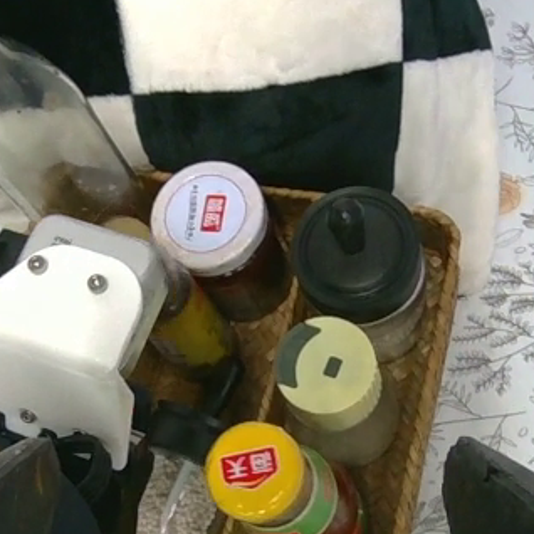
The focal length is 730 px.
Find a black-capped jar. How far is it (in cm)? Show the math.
Pixel: (360, 257)
Endpoints: (305, 212), (422, 307)
Apparent size = sqrt((422 - 305)^2 + (307 - 212)^2) = 151 px
Physical size ≈ 7.5 cm
Depth = focal length * physical size / apparent size = 730 * 7.5 / 151 = 36.3 cm
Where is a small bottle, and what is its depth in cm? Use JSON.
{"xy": [14, 115], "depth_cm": 29.6}
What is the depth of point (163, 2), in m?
0.351
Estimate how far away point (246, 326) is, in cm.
46.1
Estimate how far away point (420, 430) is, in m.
0.360
